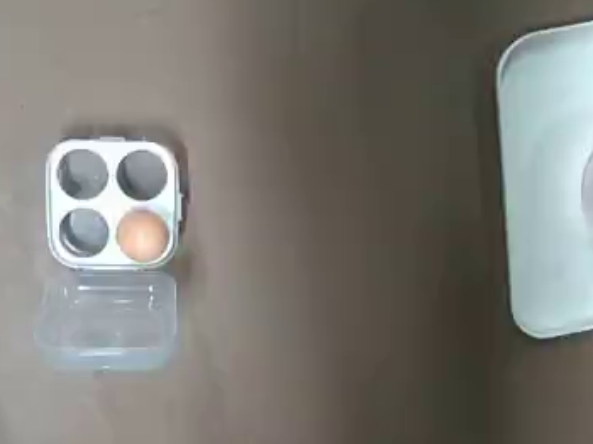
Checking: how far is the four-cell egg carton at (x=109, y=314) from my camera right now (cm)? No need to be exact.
51 cm
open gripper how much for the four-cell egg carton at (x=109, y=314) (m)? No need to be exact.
0.10 m
